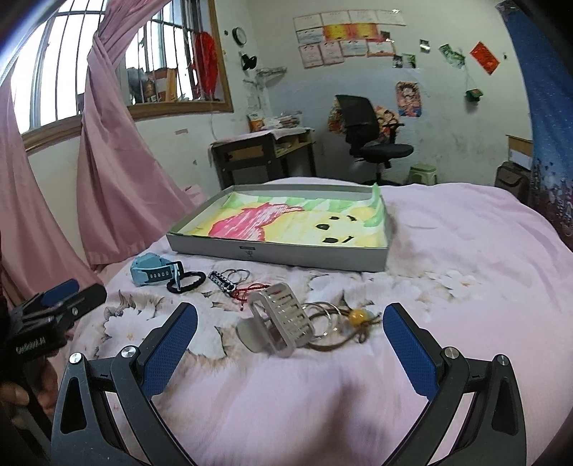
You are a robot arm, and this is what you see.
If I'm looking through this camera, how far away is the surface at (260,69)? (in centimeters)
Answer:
170.4cm
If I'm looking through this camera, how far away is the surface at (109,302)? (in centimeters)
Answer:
22.0cm
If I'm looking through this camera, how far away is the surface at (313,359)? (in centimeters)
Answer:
16.1cm
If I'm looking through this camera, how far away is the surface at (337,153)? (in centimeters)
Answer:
207.8cm
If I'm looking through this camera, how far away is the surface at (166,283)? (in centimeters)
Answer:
26.2cm
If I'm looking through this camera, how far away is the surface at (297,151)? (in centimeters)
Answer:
211.0cm
